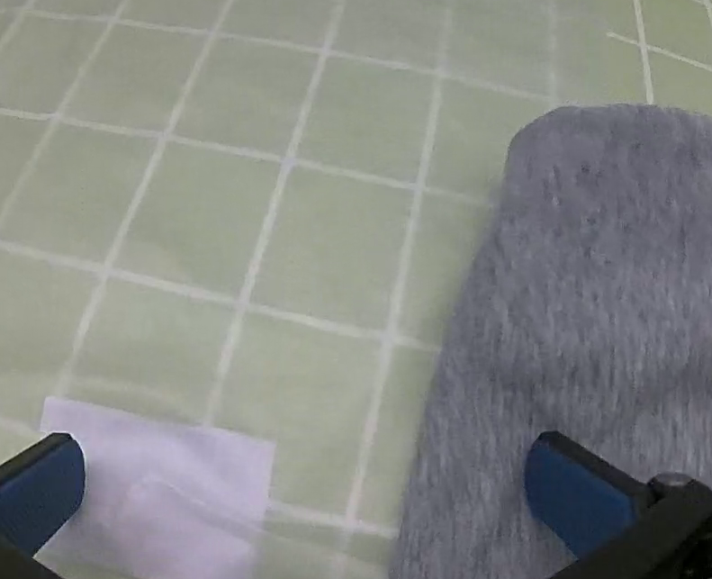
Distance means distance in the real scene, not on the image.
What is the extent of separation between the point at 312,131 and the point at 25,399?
110 mm

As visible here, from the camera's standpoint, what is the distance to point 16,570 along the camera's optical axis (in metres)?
0.067

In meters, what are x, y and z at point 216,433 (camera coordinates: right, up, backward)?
(-0.032, -0.034, -0.154)

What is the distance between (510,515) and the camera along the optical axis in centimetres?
14.0

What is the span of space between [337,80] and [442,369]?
0.100 m

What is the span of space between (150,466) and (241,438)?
23 mm

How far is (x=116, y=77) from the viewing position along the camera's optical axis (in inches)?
7.87

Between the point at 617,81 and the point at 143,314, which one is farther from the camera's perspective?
the point at 617,81

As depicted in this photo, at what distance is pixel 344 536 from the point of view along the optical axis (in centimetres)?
14.6

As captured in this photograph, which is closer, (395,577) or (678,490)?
(678,490)

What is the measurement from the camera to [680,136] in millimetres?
149

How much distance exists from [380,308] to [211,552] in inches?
2.88

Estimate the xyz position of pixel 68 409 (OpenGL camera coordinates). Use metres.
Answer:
(-0.069, -0.030, -0.152)

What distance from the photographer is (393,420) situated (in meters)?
0.160

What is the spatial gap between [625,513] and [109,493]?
0.111 m

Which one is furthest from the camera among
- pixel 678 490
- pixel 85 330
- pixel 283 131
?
pixel 283 131

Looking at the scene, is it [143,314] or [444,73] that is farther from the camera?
[444,73]

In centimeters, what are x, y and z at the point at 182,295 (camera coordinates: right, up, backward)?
(-4.4, -0.2, -16.9)

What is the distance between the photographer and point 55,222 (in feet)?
0.574

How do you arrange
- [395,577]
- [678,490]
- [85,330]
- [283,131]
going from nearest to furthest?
1. [678,490]
2. [395,577]
3. [85,330]
4. [283,131]

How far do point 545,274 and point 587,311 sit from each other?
0.042 feet

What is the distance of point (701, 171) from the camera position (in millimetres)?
148

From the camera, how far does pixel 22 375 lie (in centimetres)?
15.5
